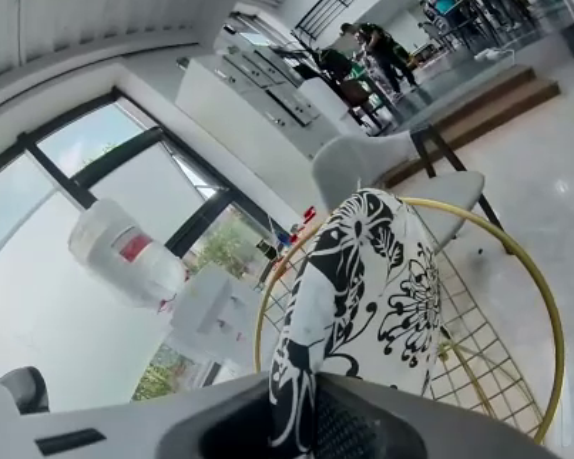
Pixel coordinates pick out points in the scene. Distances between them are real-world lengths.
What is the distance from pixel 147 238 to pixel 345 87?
267.3 cm

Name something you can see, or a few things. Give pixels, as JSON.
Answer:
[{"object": "cushion", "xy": [373, 280]}, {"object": "gold chair", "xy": [560, 341]}]

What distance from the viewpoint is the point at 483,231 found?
835mm

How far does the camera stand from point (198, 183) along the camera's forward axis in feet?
6.117

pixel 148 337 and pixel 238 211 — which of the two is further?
pixel 238 211

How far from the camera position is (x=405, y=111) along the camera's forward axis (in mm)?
2414

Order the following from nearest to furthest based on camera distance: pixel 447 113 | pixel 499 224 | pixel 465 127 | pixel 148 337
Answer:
pixel 499 224, pixel 148 337, pixel 465 127, pixel 447 113

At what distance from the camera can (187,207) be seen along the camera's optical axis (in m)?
1.689

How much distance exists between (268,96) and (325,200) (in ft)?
3.757

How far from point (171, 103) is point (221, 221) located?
3.417ft

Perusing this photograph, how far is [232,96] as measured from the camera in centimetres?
135.2

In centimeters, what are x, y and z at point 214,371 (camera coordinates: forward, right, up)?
(115.6, -48.0, -88.0)

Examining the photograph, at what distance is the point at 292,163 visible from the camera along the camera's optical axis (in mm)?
1525

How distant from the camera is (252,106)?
1.370m

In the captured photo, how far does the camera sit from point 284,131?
1434 millimetres

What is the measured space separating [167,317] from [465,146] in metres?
2.244

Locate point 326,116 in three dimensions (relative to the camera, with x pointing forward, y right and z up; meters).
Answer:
(1.975, 0.364, 1.094)

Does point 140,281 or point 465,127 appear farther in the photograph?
point 465,127
